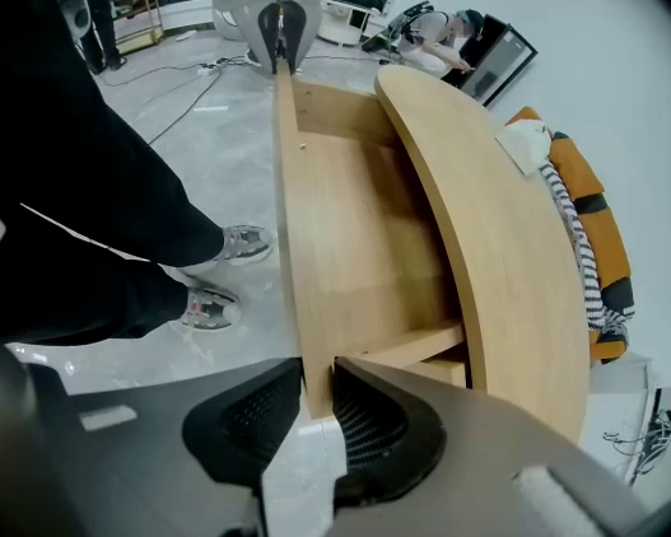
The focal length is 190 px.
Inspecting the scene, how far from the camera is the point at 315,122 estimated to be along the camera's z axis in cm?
23.0

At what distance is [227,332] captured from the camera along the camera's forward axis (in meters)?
0.446

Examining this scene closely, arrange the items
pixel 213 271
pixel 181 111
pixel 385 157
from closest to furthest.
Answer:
pixel 385 157 < pixel 213 271 < pixel 181 111

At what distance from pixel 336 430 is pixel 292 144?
0.649m

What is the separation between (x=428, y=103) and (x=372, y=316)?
305 millimetres

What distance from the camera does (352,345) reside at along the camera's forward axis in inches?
6.62

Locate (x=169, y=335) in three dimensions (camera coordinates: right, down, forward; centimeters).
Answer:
(-44.4, 18.5, 39.7)

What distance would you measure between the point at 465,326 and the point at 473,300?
0.091ft

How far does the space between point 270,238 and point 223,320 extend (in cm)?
25.1

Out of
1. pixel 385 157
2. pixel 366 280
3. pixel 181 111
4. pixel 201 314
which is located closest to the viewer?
pixel 366 280

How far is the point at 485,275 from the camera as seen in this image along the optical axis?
0.464 ft

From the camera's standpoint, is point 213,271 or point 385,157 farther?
point 213,271

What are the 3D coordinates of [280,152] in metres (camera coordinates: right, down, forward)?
(-0.041, -0.090, 0.130)

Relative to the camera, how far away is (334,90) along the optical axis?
195 millimetres

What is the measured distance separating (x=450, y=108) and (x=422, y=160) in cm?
20.8

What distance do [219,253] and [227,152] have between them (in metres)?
0.436

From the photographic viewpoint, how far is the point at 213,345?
42.7cm

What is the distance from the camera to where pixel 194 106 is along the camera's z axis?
0.602 metres

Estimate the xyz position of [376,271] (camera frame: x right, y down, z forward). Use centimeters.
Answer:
(4.3, 0.3, 19.8)

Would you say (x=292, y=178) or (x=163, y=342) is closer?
(x=292, y=178)

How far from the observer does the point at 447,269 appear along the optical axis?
24.0 centimetres

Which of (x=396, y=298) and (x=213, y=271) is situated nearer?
(x=396, y=298)

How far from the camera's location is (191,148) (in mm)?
547
